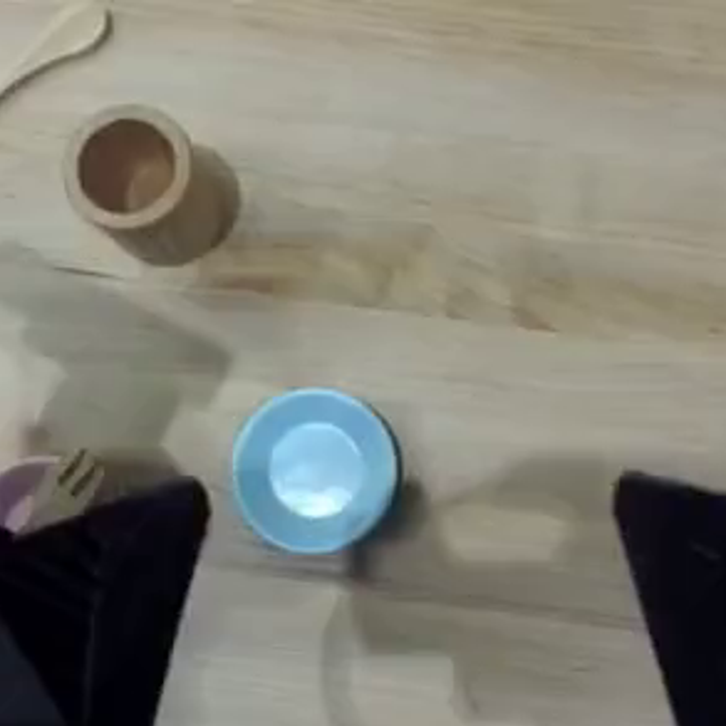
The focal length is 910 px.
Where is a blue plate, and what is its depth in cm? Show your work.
Location: (318, 469)
Endpoints: (254, 529), (371, 412)
Apparent size = √((371 - 254)² + (529 - 412)²) = 165 px
Real size ≈ 7.8 cm
Distance = focal length · real size / apparent size = 910 · 7.8 / 165 = 43.0 cm
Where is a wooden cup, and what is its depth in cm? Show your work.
Location: (152, 187)
Endpoints: (77, 131), (222, 240)
Apparent size = √((222 - 77)² + (240 - 131)²) = 181 px
Real size ≈ 7.9 cm
Distance = focal length · real size / apparent size = 910 · 7.9 / 181 = 39.7 cm
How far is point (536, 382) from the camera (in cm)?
43.6
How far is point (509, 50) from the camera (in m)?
0.453
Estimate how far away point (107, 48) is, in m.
0.465
